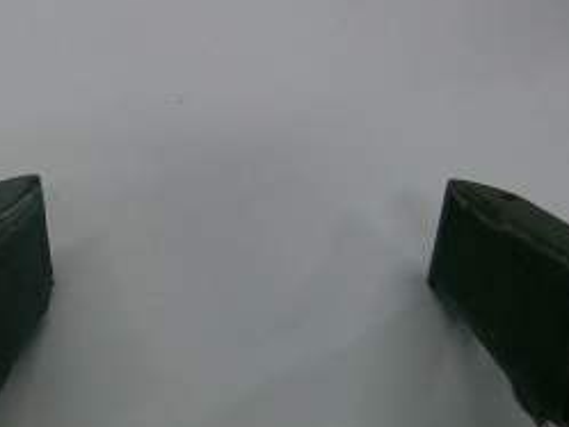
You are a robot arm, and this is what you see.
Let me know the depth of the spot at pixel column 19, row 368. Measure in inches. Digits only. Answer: 3.5
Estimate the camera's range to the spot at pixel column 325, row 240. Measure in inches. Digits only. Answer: 4.5
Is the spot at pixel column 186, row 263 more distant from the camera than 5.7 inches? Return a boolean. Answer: False
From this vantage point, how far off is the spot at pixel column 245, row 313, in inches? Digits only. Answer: 4.0
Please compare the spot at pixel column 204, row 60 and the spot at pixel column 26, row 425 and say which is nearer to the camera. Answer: spot at pixel column 26, row 425
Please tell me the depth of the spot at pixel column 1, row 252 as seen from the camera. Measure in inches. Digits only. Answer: 2.6
